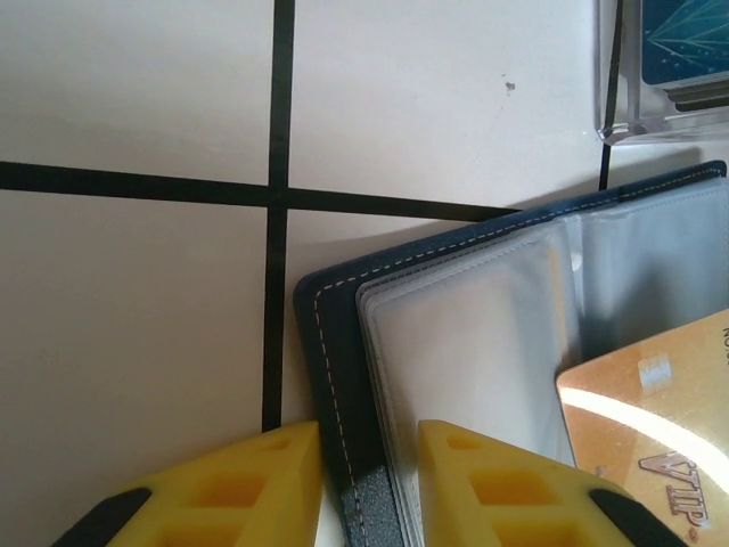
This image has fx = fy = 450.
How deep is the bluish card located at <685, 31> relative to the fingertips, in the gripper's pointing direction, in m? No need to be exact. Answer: The bluish card located at <685, 31>: 0.06 m.
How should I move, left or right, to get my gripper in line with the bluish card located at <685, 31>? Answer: Going by the photo, right.
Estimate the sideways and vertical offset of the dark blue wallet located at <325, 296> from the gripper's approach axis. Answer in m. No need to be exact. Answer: In the tool frame, pointing the fingers straight at the dark blue wallet located at <325, 296> calls for a shift of 0.01 m to the left and 0.03 m up.
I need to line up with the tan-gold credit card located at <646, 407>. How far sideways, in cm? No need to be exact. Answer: 8 cm to the right, more or less.
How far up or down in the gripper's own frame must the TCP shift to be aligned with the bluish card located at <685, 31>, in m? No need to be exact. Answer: The TCP, moving up or down in the gripper's own frame to center on the bluish card located at <685, 31>, needs to go 0.08 m up.
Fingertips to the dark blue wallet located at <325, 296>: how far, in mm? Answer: About 32 mm from the dark blue wallet located at <325, 296>.
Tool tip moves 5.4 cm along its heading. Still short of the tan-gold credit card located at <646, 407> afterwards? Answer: no
